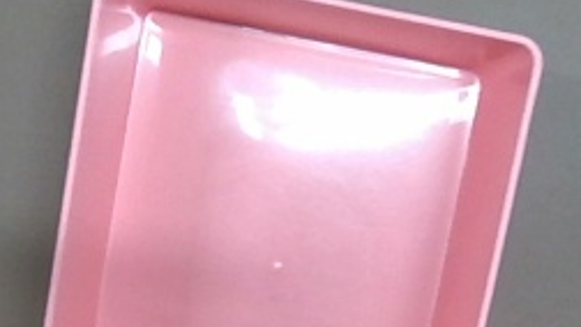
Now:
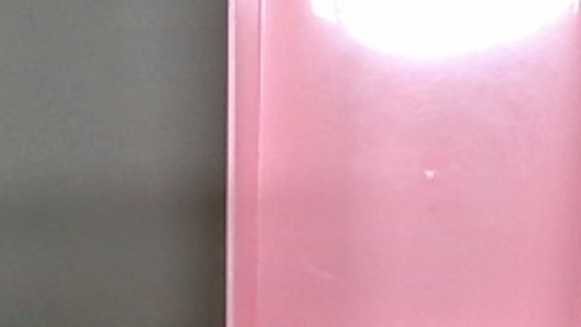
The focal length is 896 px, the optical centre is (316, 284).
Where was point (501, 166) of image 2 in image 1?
[346, 268]
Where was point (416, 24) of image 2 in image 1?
[281, 119]
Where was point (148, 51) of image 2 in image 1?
[18, 103]
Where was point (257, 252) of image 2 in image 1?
[96, 315]
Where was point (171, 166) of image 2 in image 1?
[24, 218]
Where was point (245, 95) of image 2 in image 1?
[96, 160]
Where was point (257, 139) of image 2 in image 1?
[110, 204]
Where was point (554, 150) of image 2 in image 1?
[399, 260]
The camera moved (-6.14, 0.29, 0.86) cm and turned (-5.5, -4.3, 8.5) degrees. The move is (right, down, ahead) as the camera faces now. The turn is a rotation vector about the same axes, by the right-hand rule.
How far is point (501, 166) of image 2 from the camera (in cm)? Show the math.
Match in image 1: (346, 268)
Lens distortion: small
Without the rotation = (346, 268) rotated by (5.5, 4.3, -8.5) degrees = (405, 172)
Shift in x = 405 - 501 = -96 px
Pixels from centre = 405 - 316 = 89 px
Depth = (focal length * move right - pixels from centre * move ahead) / shift = (896 * (-6.14) - 89 * 0.86) / (-96) = (-5501.44 - 76.54) / (-96) = -5577.98 / (-96) = 58.1 cm
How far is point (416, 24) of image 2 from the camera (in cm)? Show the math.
Match in image 1: (281, 119)
Lens distortion: small
Without the rotation = (281, 119) rotated by (5.5, 4.3, -8.5) degrees = (317, 31)
Shift in x = 317 - 416 = -99 px
Pixels from centre = 317 - 316 = 1 px
Depth = (focal length * move right - pixels from centre * move ahead) / shift = (896 * (-6.14) - 1 * 0.86) / (-99) = (-5501.44 - 0.86) / (-99) = -5502.3 / (-99) = 55.6 cm
